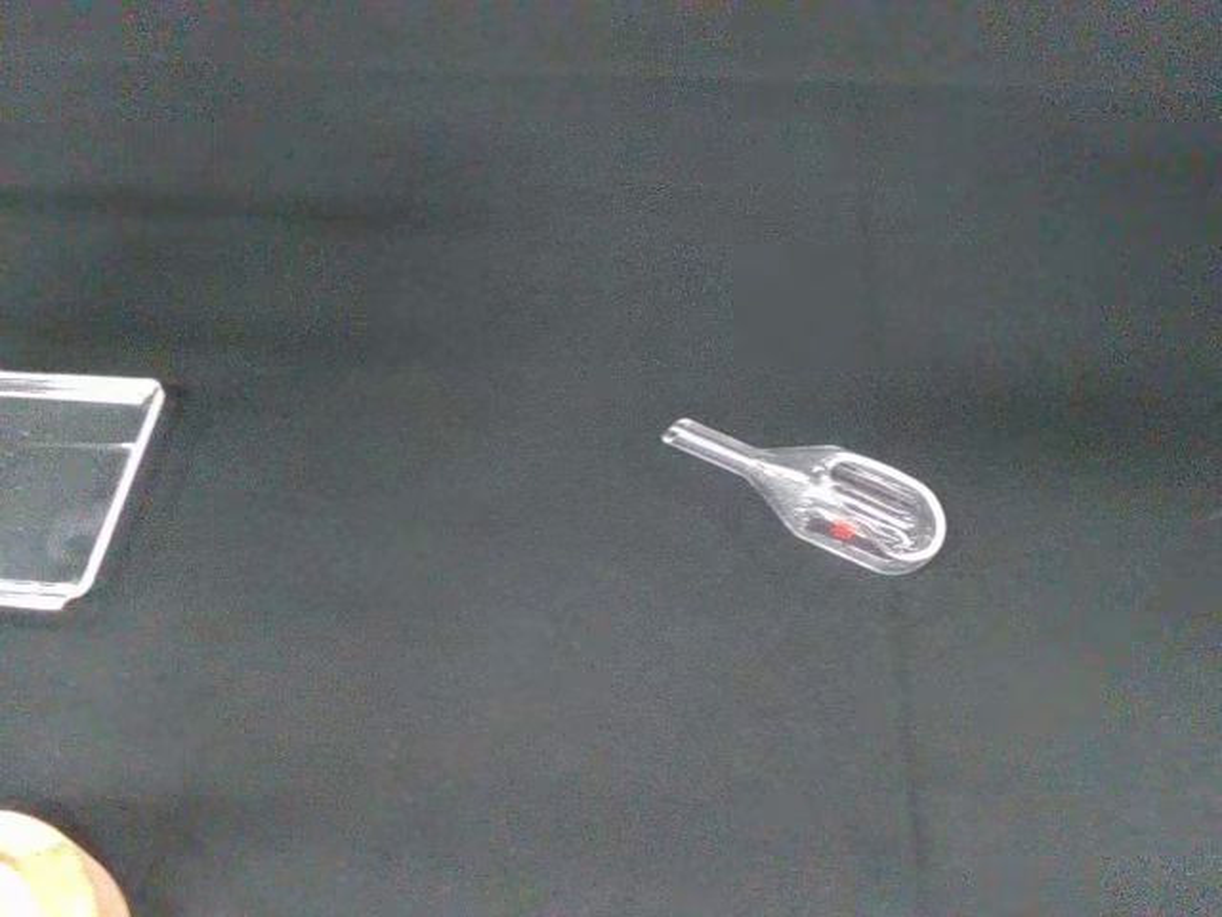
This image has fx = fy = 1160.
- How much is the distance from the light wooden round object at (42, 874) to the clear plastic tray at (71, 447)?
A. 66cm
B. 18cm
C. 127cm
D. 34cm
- B.
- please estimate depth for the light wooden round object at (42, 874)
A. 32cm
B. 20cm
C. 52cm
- A.
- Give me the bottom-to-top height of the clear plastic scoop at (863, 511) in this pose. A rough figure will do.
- 2cm
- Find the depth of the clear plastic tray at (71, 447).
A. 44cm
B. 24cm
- A.
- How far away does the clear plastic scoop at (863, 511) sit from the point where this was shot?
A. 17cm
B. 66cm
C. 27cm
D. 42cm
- D.
